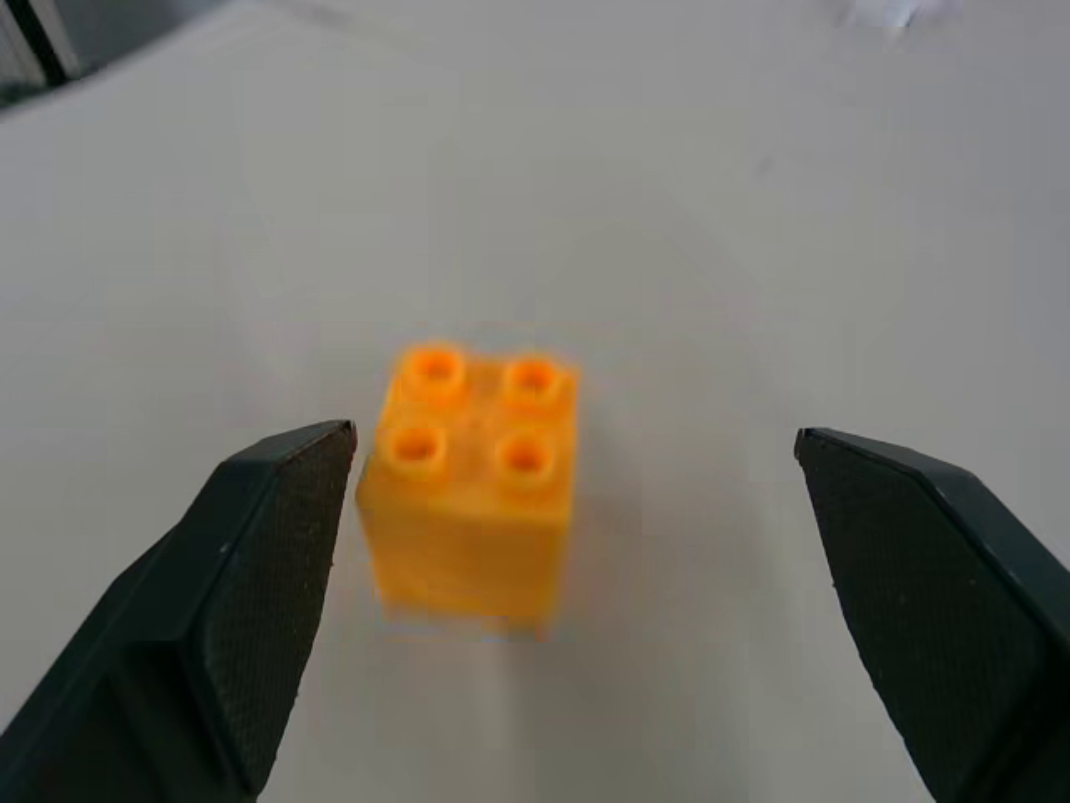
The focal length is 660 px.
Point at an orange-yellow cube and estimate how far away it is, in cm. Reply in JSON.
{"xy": [475, 485], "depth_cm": 9.7}
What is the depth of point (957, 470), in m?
0.074
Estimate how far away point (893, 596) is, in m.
0.076
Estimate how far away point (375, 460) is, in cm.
10.0
